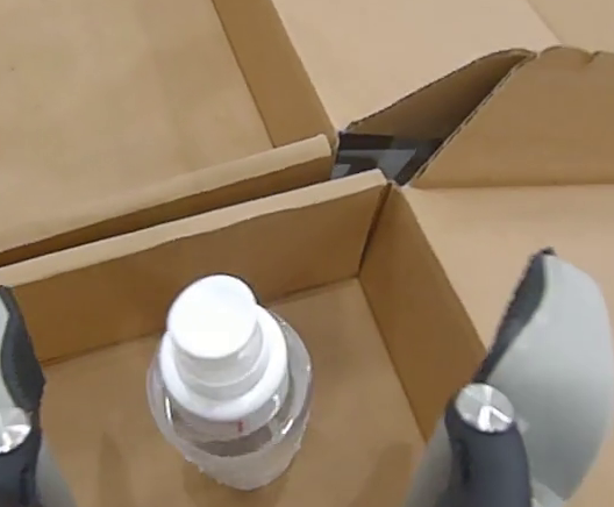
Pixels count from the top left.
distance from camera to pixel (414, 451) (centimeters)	21.7
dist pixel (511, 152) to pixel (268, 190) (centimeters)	8.6
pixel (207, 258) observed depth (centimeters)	19.5
